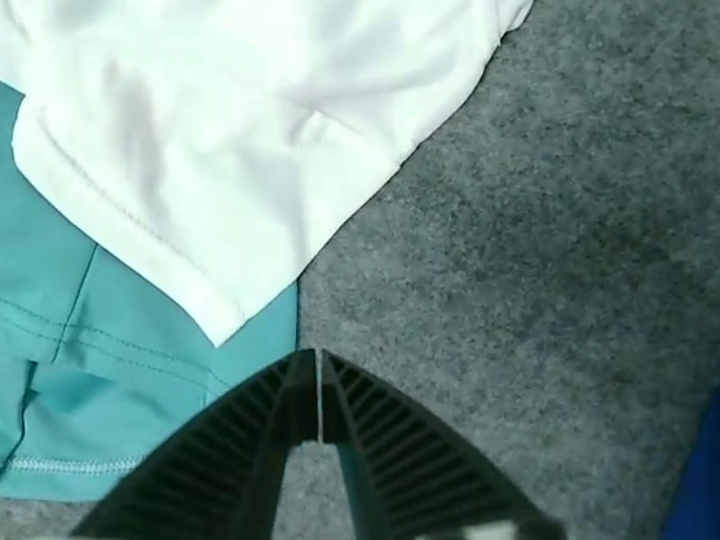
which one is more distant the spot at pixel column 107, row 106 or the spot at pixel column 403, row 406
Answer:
the spot at pixel column 107, row 106
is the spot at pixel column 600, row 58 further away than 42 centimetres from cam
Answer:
no
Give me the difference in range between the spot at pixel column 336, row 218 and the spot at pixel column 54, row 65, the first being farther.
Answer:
5.0 centimetres
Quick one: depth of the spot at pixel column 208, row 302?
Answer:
22.8 centimetres
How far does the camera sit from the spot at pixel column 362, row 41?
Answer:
21.5 centimetres
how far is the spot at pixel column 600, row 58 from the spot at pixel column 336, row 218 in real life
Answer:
11.9 centimetres
